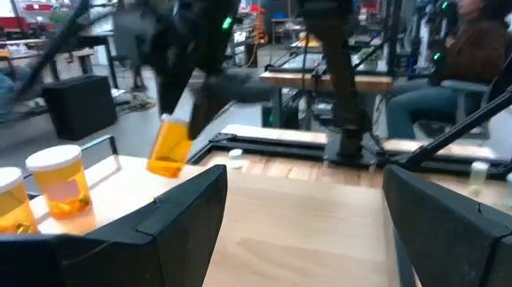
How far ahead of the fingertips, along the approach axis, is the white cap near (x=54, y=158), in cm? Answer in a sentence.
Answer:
Counting only the direction the gripper points, the white cap near (x=54, y=158) is ahead of the jaw tips by 16.2 cm.
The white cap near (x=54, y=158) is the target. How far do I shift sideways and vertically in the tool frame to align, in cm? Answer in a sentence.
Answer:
To line the gripper up with the white cap near (x=54, y=158) in its own frame, it should move 24.3 cm left and 6.9 cm down.
